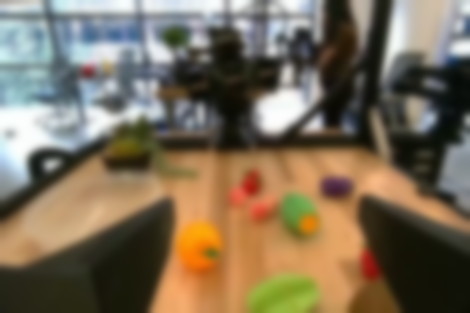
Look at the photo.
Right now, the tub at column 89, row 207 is 44.8 centimetres from the gripper tips.
